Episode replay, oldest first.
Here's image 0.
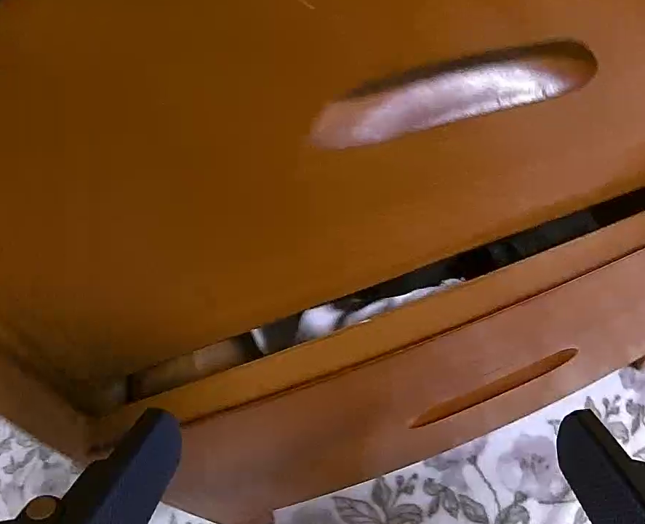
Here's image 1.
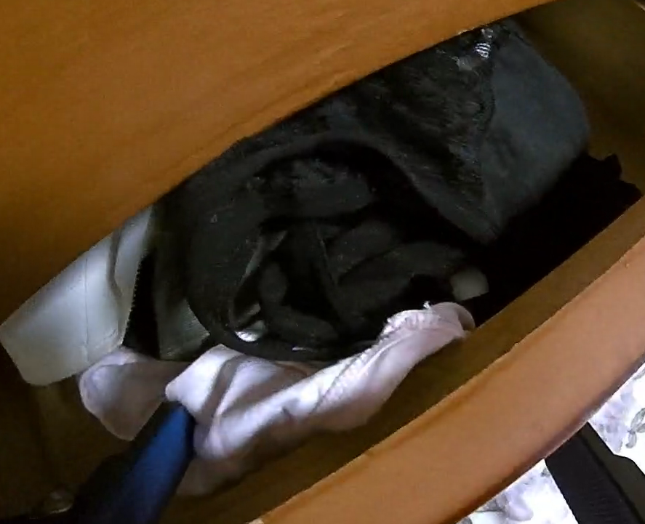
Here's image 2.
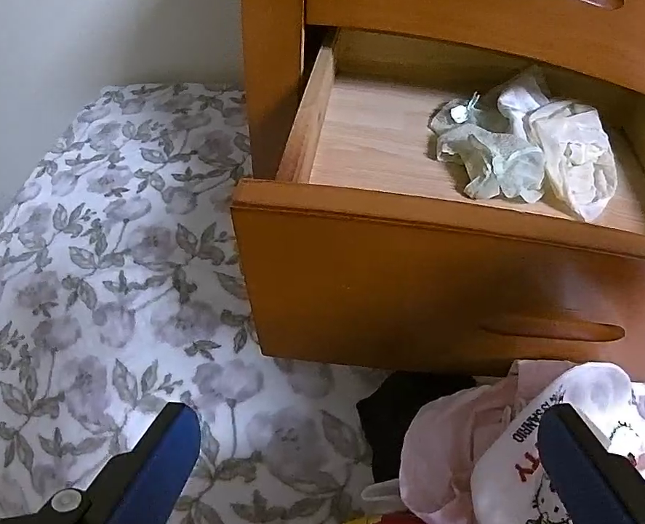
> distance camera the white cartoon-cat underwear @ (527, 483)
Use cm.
~18.8 cm
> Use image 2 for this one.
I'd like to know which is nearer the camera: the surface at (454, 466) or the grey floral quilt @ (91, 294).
The surface at (454, 466)
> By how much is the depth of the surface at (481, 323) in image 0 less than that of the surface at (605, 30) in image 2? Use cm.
8.6 cm
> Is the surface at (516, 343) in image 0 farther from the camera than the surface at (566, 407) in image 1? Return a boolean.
True
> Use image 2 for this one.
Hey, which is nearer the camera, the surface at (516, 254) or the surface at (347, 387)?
The surface at (516, 254)
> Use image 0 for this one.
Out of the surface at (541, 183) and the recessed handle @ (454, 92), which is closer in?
The recessed handle @ (454, 92)
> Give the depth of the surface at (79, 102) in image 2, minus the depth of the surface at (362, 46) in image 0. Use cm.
68.9 cm
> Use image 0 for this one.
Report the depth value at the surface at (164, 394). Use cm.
~17.8 cm
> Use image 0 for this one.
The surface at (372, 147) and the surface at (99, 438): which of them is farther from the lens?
The surface at (99, 438)
